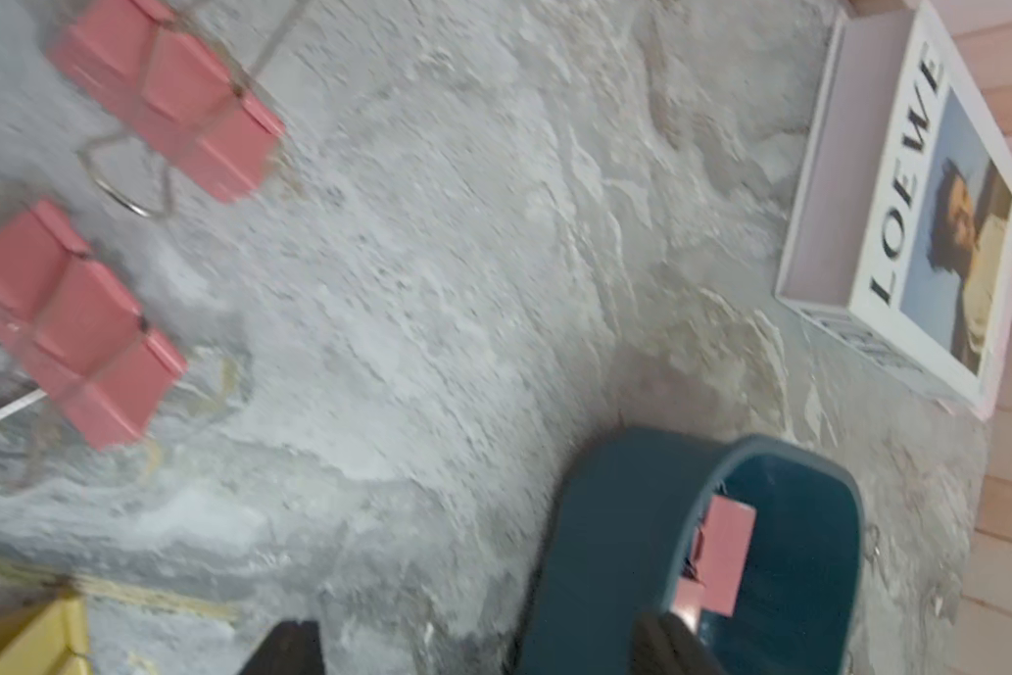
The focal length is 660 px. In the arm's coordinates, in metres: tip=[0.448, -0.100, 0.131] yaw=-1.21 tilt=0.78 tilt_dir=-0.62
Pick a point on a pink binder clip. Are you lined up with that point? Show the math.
Pink binder clip: at (58, 311)
Going straight down, the gripper lands at: (215, 440)
Gap right in the image: about -0.038 m
Gap up in the image: about 0.039 m
Image right, in the arm's axes = (cos(yaw), sin(yaw)) = (cos(-1.21), sin(-1.21)) = (0.353, -0.936)
Image up, in the arm's axes = (-sin(yaw), cos(yaw)) = (0.936, 0.353)
Move = gap right * image right + gap up * image up = -0.038 * (0.353, -0.936) + 0.039 * (0.936, 0.353) = (0.023, 0.049) m
Target = tip + move = (0.448, -0.100) + (0.023, 0.049) = (0.471, -0.051) m
Length of the move = sqrt(0.023^2 + 0.049^2) = 0.054 m
Lined up (within 0.02 m)? 0.054 >= 0.02, so no
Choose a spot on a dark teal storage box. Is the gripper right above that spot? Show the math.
Dark teal storage box: at (646, 478)
Going straight down, the gripper lands at: (215, 440)
Gap right in the image: about 0.137 m
Gap up in the image: about -0.030 m
Image right, in the arm's axes = (cos(yaw), sin(yaw)) = (cos(-1.21), sin(-1.21)) = (0.353, -0.936)
Image up, in the arm's axes = (-sin(yaw), cos(yaw)) = (0.936, 0.353)
Move = gap right * image right + gap up * image up = 0.137 * (0.353, -0.936) + (-0.030) * (0.936, 0.353) = (0.020, -0.139) m
Target = tip + move = (0.448, -0.100) + (0.020, -0.139) = (0.468, -0.239) m
Length of the move = sqrt(0.020^2 + (-0.139)^2) = 0.140 m
Lined up (within 0.02 m)? 0.140 >= 0.02, so no
